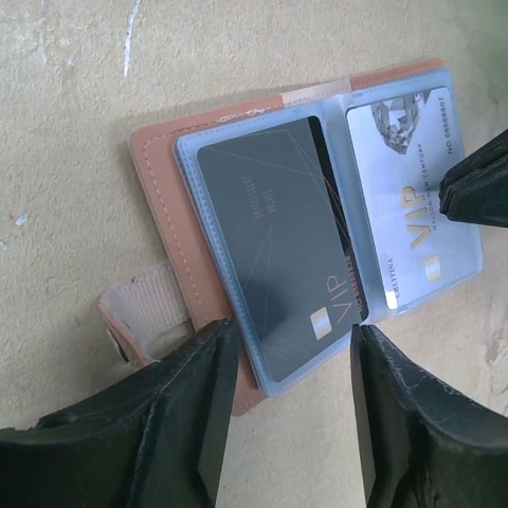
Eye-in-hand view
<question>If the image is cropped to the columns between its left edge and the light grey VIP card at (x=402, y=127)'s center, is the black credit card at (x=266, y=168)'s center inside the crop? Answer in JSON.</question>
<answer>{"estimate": "yes"}</answer>
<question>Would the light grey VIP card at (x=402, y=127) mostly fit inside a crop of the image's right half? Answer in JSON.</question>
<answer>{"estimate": "yes"}</answer>
